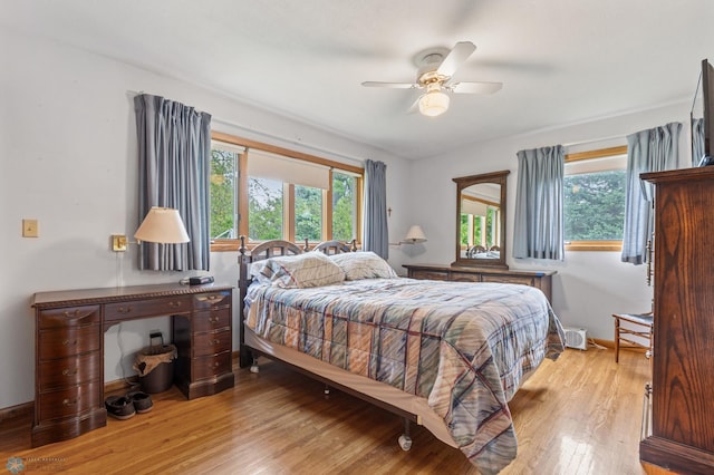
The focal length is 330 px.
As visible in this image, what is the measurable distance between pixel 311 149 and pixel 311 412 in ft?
9.54

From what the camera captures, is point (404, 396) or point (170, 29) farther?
point (170, 29)

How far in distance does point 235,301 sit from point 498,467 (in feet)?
8.45

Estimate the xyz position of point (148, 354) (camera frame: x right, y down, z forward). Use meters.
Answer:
(-1.64, 0.92, 2.59)

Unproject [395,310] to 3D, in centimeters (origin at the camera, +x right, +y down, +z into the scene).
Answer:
(23, 43, 194)

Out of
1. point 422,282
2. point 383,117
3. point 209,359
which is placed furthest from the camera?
point 383,117

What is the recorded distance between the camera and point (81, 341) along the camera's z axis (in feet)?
6.48

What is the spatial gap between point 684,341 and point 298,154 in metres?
3.55

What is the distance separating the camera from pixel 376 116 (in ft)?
12.1

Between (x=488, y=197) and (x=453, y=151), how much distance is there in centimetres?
92

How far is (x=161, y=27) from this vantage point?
85.0 inches

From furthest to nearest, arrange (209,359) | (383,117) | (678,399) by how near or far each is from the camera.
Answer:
(383,117), (209,359), (678,399)

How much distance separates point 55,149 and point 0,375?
152 cm

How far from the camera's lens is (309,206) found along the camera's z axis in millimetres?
4078

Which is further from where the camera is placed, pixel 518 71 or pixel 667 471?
pixel 518 71

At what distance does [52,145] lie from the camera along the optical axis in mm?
2299

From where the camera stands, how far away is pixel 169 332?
282 centimetres

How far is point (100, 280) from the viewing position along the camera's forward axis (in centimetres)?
250

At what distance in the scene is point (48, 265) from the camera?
228 cm

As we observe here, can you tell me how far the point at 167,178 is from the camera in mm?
2715

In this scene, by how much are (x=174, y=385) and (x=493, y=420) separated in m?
2.42

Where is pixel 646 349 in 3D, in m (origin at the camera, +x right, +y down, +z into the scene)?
(3.00, 1.16, 3.42)

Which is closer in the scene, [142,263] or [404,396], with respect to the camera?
[404,396]
